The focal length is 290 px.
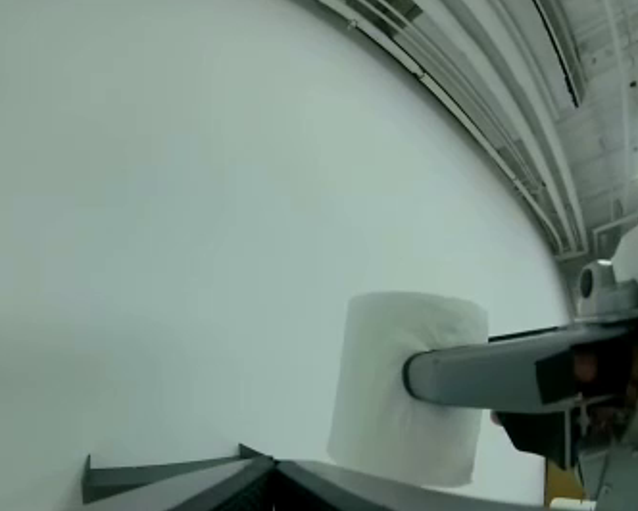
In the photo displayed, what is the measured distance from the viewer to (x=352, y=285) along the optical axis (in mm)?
522

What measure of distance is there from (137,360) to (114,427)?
3.08 inches

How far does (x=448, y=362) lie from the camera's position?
0.13 m

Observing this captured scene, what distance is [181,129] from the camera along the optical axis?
41.4 centimetres

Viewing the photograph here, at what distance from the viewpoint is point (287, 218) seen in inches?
18.85

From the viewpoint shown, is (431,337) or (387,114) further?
(387,114)

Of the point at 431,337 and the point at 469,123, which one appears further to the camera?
the point at 469,123

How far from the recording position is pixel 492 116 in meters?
1.69

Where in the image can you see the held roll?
[375,400]

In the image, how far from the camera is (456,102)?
5.223 feet

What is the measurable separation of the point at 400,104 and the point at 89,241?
3.705 feet

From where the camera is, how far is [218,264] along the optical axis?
0.37 metres

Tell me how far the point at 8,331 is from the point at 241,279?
28.5 centimetres

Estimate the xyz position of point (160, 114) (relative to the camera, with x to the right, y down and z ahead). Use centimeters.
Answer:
(-23.3, -23.1, 40.1)

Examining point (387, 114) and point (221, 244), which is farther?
point (387, 114)

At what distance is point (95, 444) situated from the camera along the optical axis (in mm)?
196

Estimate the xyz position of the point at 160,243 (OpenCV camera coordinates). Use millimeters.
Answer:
(-193, -21, 327)

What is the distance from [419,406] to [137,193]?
1.252ft
